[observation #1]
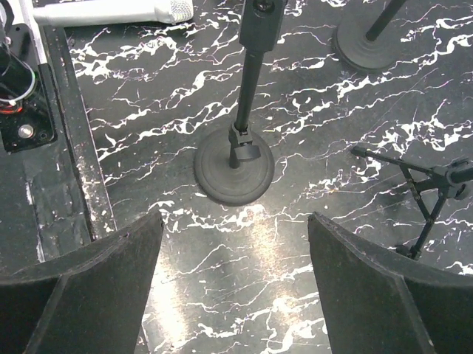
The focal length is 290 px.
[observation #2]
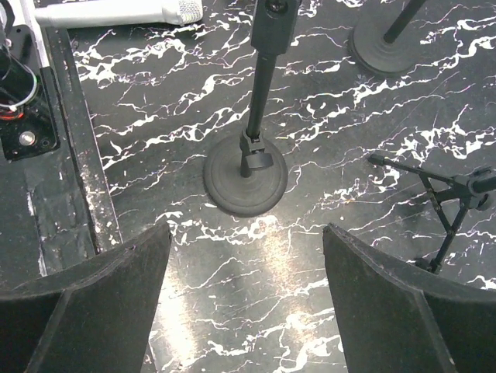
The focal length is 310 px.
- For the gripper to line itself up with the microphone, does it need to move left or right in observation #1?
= left
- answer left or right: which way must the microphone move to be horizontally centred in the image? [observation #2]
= right
